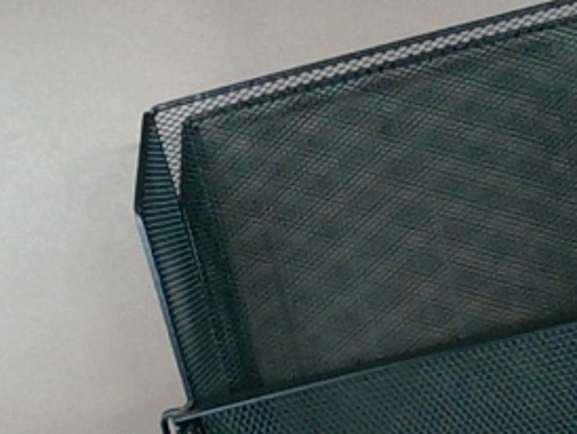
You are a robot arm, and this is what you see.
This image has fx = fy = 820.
between the spot at pixel column 220, row 376 and the spot at pixel column 321, row 255 which is further from camera
Options: the spot at pixel column 220, row 376 | the spot at pixel column 321, row 255

the spot at pixel column 321, row 255

the depth at the spot at pixel column 361, row 293?
Options: 46.6 cm | 27.8 cm

46.6 cm

depth of the spot at pixel column 300, row 272
Options: 84.0 cm | 46.9 cm

46.9 cm

Can you tell how far the spot at pixel column 304, row 258 is from the camera?
Options: 46.9 cm | 101.0 cm

46.9 cm

If you stretched a string from the spot at pixel column 384, row 15 straight to the spot at pixel column 361, row 293, how long would it be?
Options: 15.4 cm | 10.7 cm | 7.4 cm

15.4 cm

Check whether the distance from the camera to the spot at pixel column 384, row 15 is below 20 cm.
Options: No | Yes

No

What distance separates the spot at pixel column 314, row 426 from the camera?
Options: 46.7 cm | 79.2 cm

46.7 cm

